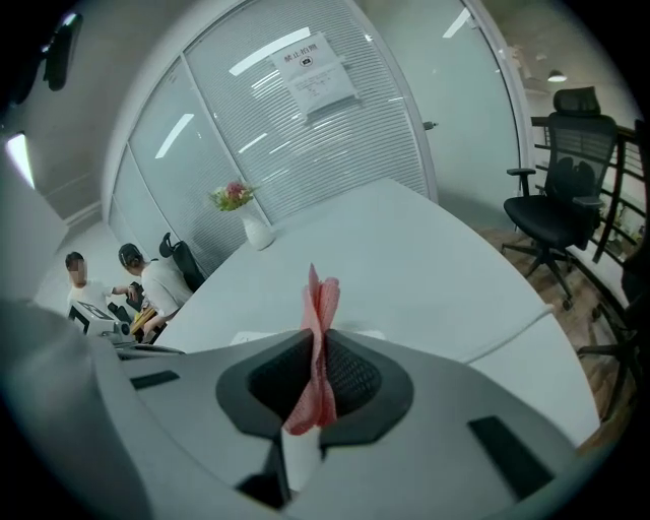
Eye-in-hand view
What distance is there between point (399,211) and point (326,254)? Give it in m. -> Approximately 0.236 meters.
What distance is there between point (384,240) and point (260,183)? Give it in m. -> Approximately 0.952 meters.
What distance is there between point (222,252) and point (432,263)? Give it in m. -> Approximately 1.607 meters.
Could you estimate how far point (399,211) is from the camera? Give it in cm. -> Roughly 39.0 centimeters.
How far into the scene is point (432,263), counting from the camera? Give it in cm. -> It's about 20.8 centimeters away.
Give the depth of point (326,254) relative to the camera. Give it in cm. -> It's 37.3 centimeters away.
